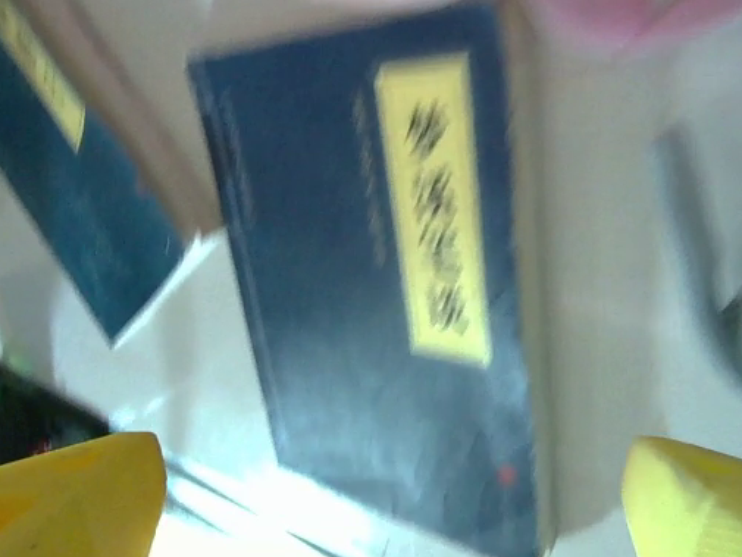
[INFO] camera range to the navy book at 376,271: 19.7 cm
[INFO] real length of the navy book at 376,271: 18.4 cm
